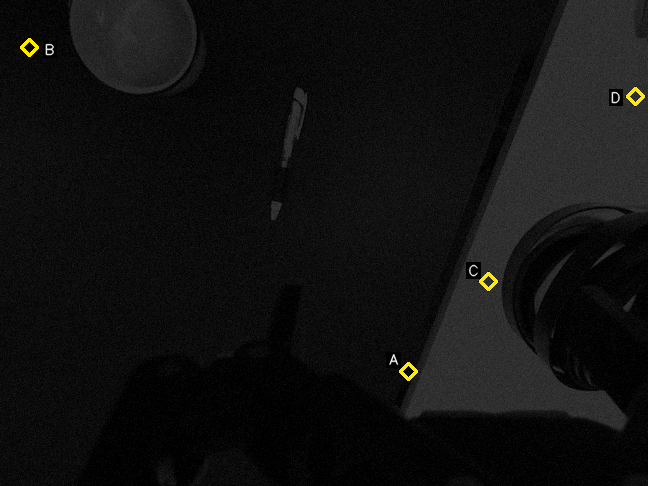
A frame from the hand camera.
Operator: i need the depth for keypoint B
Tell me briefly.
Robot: Depth: 45.3 cm.
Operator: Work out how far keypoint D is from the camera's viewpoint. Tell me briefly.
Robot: 53.7 cm or so.
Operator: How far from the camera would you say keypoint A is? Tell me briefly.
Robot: I'd say 59.1 cm.
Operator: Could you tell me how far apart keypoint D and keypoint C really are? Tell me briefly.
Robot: It comes to 26.1 cm.
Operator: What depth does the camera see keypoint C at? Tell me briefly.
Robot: It's about 57.1 cm away.
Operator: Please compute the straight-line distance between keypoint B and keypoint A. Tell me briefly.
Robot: Around 50.9 cm.
